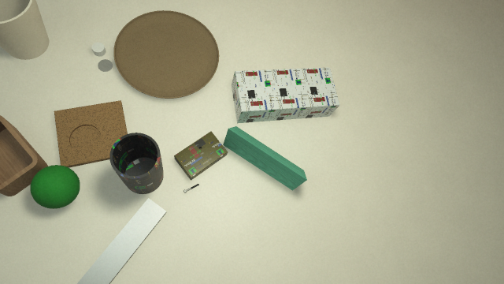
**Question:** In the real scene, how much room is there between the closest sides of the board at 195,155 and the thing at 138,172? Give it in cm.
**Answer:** 2.2cm

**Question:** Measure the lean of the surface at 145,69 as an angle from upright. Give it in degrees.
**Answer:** 90 deg

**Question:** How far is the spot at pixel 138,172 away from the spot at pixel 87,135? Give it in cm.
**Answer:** 9.5cm

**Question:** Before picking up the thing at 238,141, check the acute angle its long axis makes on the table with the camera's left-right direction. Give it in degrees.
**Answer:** 32 deg

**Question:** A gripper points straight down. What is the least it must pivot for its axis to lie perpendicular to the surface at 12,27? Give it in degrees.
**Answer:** 82 deg

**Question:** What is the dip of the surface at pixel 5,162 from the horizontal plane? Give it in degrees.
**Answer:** 0 deg

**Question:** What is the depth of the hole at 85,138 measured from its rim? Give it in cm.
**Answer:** 0.4cm

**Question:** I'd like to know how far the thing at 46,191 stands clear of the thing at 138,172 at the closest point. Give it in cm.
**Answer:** 5.2cm

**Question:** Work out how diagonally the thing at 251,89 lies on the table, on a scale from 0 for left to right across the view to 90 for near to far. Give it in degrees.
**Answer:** 9 deg

